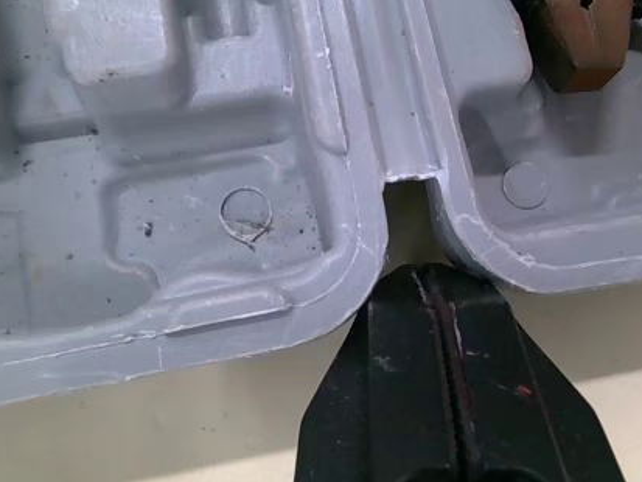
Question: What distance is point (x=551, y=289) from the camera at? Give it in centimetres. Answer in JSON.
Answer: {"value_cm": 7.7}

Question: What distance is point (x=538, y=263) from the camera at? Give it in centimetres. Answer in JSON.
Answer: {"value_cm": 8.0}

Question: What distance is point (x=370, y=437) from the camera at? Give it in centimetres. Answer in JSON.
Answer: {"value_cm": 6.1}

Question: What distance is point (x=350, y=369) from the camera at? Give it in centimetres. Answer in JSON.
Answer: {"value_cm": 7.1}

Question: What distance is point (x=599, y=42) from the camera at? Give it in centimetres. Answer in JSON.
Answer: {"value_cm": 9.4}

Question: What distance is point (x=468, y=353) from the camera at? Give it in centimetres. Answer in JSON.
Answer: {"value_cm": 6.7}

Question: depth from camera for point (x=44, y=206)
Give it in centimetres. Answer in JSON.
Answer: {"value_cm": 10.5}

